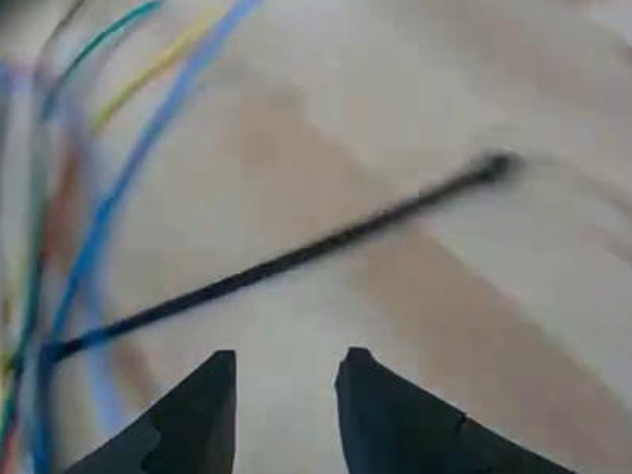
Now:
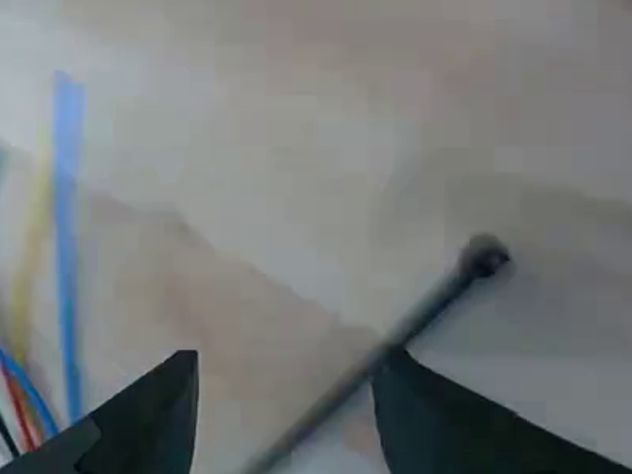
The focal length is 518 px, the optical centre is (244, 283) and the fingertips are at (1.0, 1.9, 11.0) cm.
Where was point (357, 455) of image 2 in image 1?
[345, 288]
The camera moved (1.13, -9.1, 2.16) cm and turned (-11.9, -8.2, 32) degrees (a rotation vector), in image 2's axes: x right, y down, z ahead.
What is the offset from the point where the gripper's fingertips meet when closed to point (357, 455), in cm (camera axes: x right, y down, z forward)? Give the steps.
Same point in image 1: (345, 288)
Lens distortion: small
Corrected for the turn = (345, 288) rotated by (11.9, 8.2, -32) degrees = (381, 103)
Disparity in y = 103 - 455 = -352 px
Pixels from centre = 103 - 283 = -180 px
Depth = (focal length * move down - pixels from centre * move ahead) / disparity = (518 * (-9.1) - (-180) * 2.16) / (-352) = (-4713.8 - (-388.8)) / (-352) = -4325 / (-352) = 12.3 cm
Right of the camera = (x - centre x) * depth / focal length = (357 - 244) * 12.3 / 518 = 2.7 cm
Down from the camera = (y - centre y) * depth / focal length = (455 - 283) * 12.3 / 518 = 4.1 cm
From the fingertips = (right, down, depth) - fingertips = (2.7, 4.1, 12.3) - (1.0, 1.9, 11.0) = (1.7, 2.2, 1.3) cm
Between the fingers? no
